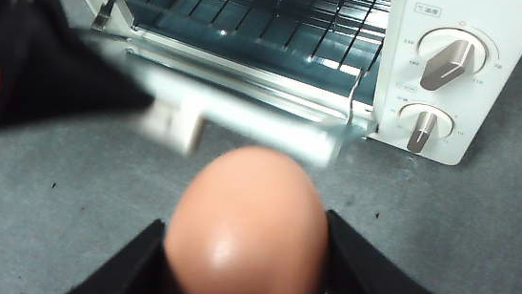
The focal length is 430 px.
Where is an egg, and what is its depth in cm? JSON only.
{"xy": [246, 241], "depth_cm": 9.8}
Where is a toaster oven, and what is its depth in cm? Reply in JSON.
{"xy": [311, 24], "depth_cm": 44.7}
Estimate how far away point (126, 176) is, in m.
0.414
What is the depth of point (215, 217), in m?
0.102
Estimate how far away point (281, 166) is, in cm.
10.9
